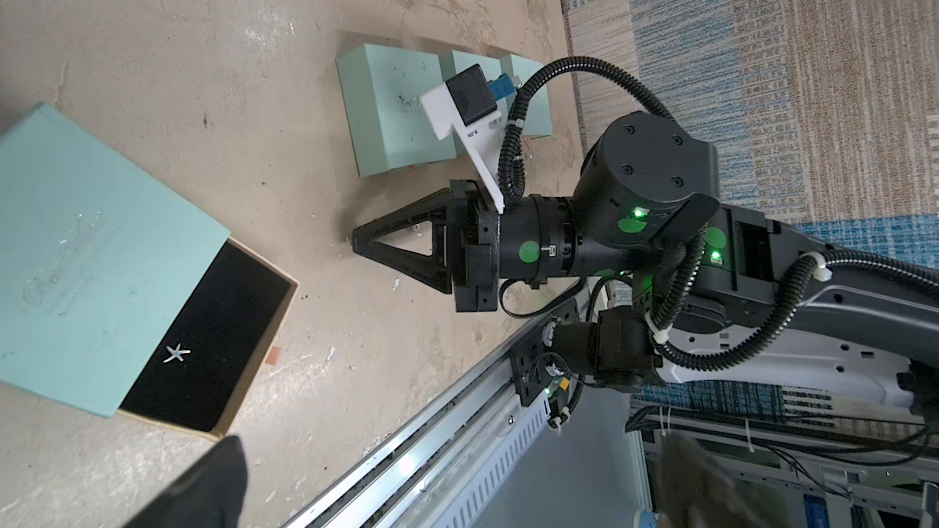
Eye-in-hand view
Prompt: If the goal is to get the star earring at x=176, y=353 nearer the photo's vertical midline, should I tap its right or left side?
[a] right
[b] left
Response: b

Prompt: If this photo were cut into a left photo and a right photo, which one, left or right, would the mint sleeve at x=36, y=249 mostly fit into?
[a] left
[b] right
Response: a

